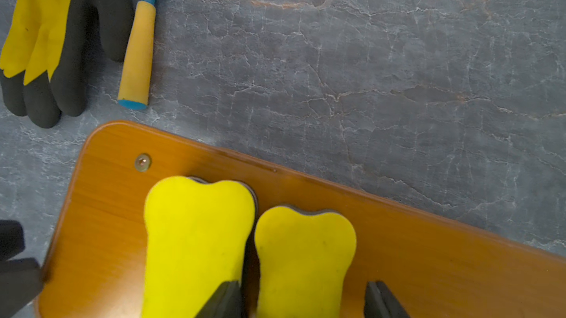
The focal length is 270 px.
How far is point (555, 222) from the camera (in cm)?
25.0
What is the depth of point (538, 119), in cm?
26.0
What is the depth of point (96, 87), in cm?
27.6
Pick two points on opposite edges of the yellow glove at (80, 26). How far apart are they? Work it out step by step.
Real span ≈ 12.2 cm
Endpoints: (13, 15), (128, 35)
Apparent span = sqrt((128 - 13)^2 + (35 - 15)^2) = 117 px
